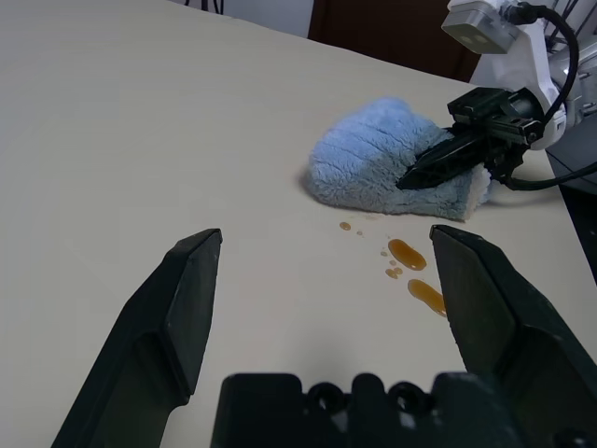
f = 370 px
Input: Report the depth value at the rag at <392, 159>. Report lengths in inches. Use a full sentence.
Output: Measured from the camera, the rag at <392, 159> is 12 in away.
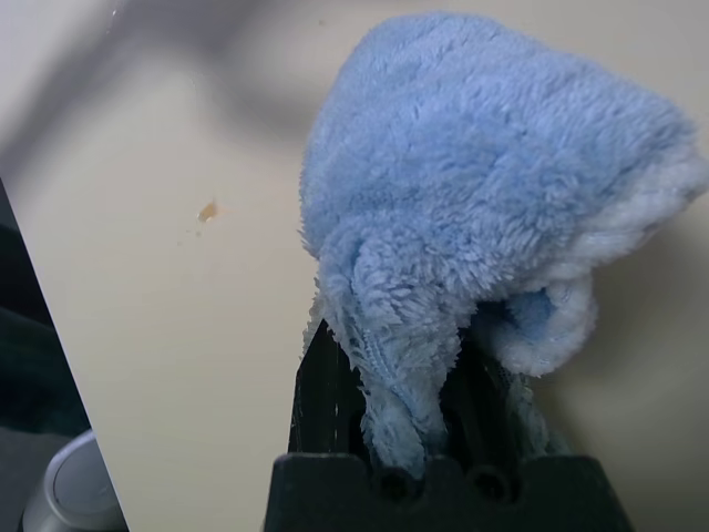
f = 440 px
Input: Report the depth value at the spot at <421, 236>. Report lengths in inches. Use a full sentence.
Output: Measured from the camera, the spot at <421, 236> is 3 in away.
